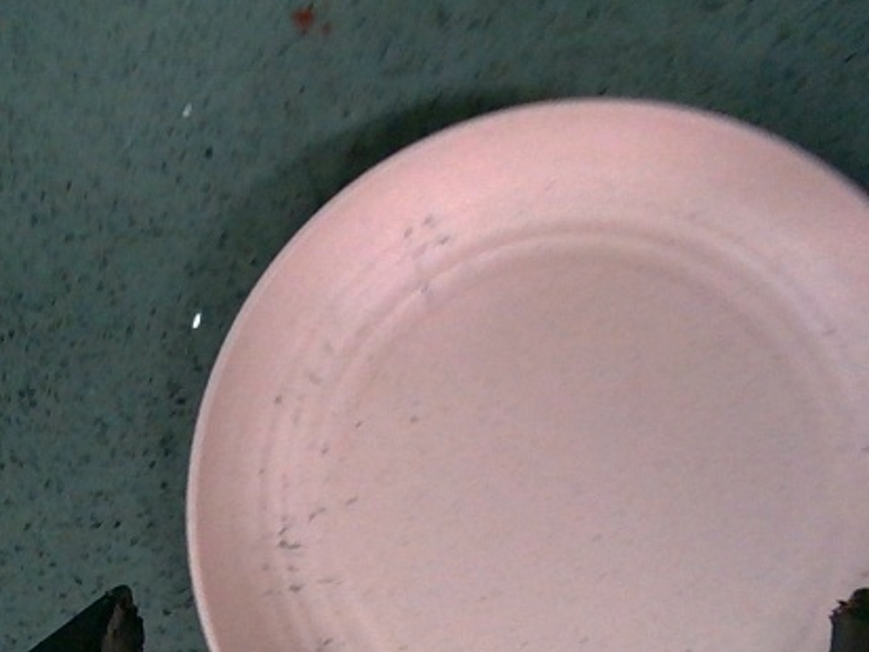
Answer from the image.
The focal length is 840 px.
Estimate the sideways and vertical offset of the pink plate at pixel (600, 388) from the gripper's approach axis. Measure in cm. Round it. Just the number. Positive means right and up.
5, -4
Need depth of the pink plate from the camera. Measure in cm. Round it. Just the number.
25
